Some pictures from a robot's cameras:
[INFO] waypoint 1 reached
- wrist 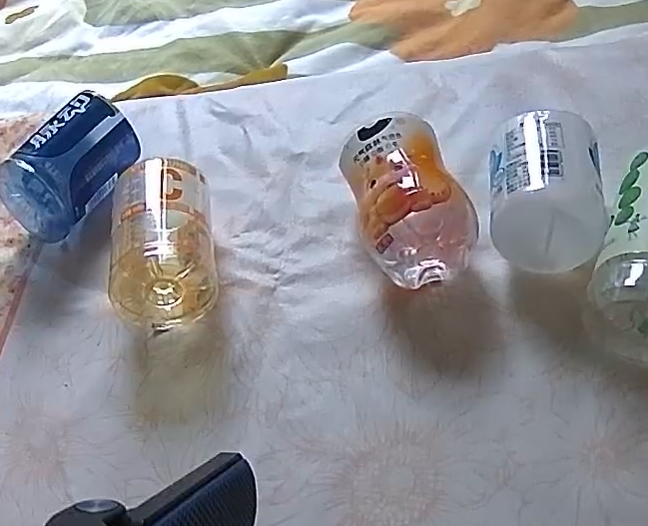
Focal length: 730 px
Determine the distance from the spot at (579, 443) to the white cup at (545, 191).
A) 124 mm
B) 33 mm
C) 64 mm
A

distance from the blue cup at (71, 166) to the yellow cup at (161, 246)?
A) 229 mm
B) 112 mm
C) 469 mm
B

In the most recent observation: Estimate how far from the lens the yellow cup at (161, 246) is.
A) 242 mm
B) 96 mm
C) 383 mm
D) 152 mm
C

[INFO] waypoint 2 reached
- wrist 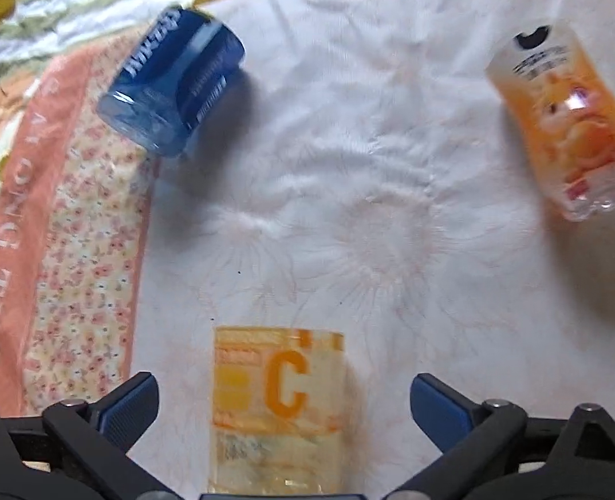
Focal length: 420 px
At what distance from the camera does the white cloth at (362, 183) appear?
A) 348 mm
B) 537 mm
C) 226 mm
C

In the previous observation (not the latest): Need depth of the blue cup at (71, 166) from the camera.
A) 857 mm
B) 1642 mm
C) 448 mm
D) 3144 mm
C

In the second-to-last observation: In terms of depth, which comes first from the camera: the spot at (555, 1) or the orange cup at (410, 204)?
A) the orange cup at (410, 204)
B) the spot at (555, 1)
A

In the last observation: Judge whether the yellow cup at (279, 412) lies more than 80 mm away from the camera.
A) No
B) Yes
B

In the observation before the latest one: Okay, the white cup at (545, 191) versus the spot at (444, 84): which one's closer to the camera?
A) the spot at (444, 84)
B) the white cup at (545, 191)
B

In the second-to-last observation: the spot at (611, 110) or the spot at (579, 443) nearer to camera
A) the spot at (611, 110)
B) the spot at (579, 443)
B

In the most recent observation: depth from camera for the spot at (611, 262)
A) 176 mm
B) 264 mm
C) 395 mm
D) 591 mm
A

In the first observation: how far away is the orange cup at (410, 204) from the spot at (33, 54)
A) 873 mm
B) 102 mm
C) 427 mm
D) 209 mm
A

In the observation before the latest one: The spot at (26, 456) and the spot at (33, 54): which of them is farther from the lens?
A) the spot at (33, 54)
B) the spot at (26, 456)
A

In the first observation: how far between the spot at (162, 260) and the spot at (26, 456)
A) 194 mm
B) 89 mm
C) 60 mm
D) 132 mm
D

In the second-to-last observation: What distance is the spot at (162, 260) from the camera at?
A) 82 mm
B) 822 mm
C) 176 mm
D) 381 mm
D

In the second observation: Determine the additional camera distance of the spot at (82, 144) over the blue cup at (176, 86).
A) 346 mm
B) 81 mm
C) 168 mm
B

